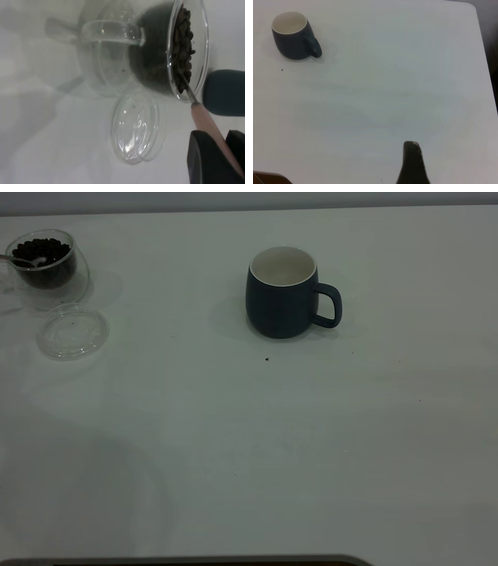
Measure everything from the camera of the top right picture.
Prompt: teleop here, will the grey cup at 292,43 fit between the pads at 20 cm open?
Response: Yes

Prompt: From the camera, how far is the grey cup at 292,43?
Response: About 54.1 cm

